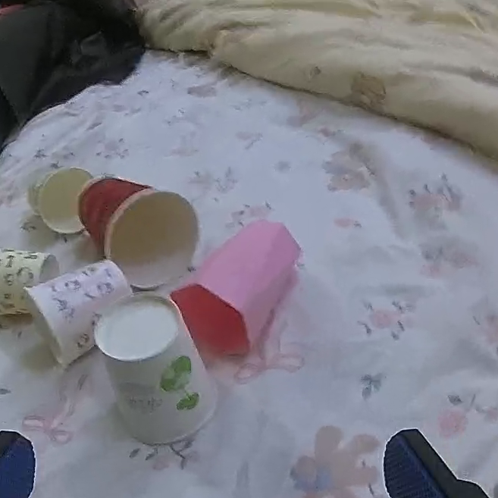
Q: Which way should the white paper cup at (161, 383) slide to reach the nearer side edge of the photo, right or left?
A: left
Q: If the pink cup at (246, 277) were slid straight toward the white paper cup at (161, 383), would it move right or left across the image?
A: left
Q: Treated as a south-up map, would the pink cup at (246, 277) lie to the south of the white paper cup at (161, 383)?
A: yes
